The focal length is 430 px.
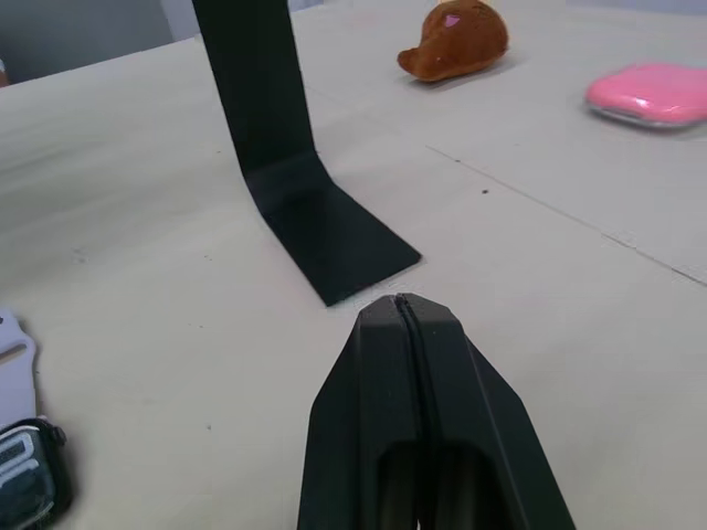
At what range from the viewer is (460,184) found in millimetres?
271

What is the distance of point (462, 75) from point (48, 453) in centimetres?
41.7

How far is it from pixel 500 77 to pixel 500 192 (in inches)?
7.57

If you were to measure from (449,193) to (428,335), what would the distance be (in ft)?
0.675

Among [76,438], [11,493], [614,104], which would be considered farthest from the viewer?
[614,104]

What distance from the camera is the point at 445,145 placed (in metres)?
0.311

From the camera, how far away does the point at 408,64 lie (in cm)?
39.6

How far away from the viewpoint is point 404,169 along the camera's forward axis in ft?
0.961

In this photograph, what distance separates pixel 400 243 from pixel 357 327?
0.518 feet

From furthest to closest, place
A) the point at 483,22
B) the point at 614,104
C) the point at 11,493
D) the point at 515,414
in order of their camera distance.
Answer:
the point at 483,22, the point at 614,104, the point at 11,493, the point at 515,414

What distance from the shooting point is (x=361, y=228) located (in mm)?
246

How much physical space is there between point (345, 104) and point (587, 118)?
0.652 feet

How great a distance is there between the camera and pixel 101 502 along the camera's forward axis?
5.73 inches

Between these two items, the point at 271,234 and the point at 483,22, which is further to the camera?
the point at 483,22

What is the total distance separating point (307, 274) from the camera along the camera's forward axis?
0.222 metres

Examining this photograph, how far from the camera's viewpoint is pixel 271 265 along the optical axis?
0.234m

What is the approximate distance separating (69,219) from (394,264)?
0.231 m

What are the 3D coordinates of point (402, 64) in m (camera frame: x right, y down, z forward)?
(0.045, -0.183, 0.394)

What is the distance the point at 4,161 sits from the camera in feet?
1.267

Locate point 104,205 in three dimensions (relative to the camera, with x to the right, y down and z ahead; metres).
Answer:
(-0.177, -0.040, 0.301)

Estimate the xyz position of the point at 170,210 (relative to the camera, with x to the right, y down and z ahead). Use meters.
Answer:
(-0.123, -0.035, 0.286)

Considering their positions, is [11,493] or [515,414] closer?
[515,414]

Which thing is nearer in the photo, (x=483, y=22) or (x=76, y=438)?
(x=76, y=438)
